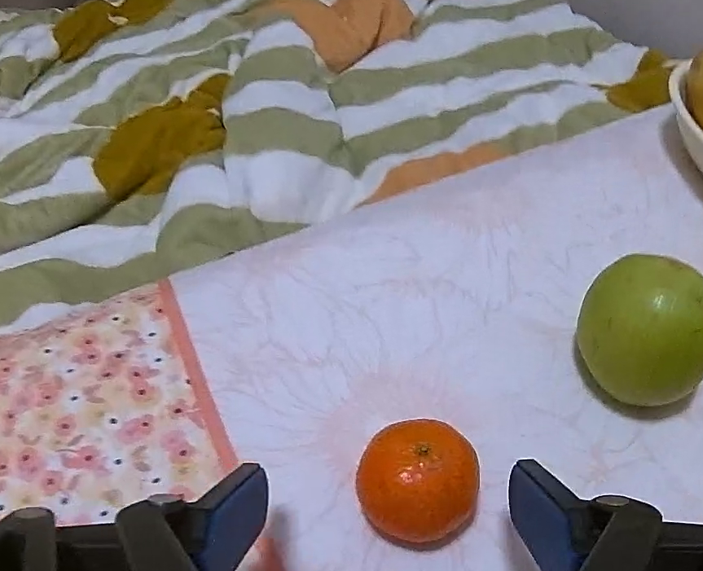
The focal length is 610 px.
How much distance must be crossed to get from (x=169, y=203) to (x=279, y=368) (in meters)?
0.349

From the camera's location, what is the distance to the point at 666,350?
0.585 feet

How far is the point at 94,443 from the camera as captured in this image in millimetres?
196

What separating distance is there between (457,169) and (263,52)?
0.308 metres

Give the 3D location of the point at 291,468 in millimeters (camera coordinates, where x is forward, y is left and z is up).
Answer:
(190, 20, -59)

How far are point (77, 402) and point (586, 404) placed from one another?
7.33 inches

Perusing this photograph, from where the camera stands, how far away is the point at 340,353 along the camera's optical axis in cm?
22.2

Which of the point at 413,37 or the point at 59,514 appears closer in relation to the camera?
the point at 59,514

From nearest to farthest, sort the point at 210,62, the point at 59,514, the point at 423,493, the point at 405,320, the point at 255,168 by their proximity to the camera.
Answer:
the point at 423,493 < the point at 59,514 < the point at 405,320 < the point at 255,168 < the point at 210,62

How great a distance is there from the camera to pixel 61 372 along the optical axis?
0.217 meters

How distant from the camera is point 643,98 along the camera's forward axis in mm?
582

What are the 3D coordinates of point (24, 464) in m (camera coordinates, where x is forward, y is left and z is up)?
(0.189, 0.118, -0.061)

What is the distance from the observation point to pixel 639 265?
19.1 cm

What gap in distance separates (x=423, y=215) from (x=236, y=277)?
89 mm

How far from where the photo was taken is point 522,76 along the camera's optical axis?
737 millimetres

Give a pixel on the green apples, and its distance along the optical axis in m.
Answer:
(648, 330), 0.179 m

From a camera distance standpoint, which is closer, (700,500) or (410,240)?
(700,500)

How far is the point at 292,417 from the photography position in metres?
0.203
